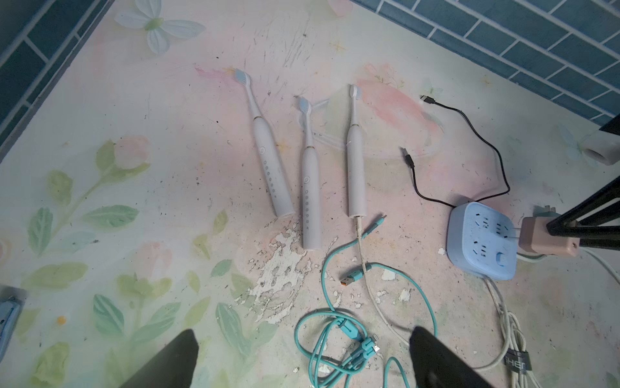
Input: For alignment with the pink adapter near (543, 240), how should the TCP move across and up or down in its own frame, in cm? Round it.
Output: 29 centimetres to the right, 6 centimetres down
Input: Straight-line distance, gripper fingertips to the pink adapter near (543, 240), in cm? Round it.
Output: approx. 33 centimetres
